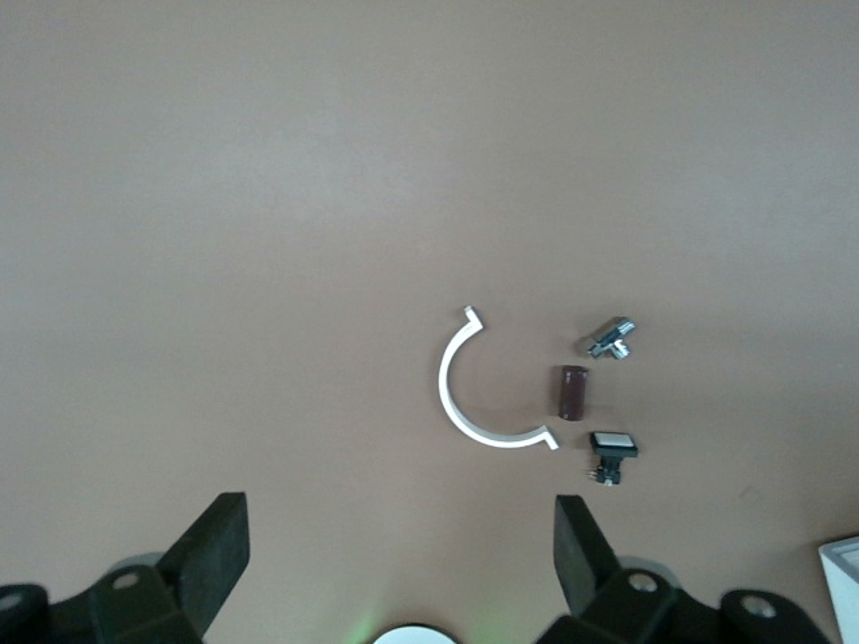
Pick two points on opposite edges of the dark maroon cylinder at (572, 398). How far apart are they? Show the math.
Physical size ≈ 6.4 cm
Edge pixels: (570, 420), (576, 367)
Size in the image = sqrt((576 - 570)^2 + (420 - 367)^2) = 53 px
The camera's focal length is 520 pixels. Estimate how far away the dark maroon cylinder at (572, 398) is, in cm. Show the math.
Distance from the camera = focal length * physical size / size in the image = 520 * 6.4 / 53 = 62.8 cm
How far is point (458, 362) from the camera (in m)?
0.637
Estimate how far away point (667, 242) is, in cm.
59.2
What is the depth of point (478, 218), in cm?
60.5
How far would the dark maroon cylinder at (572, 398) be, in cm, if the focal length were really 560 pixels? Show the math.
Distance from the camera = focal length * physical size / size in the image = 560 * 6.4 / 53 = 67.6 cm
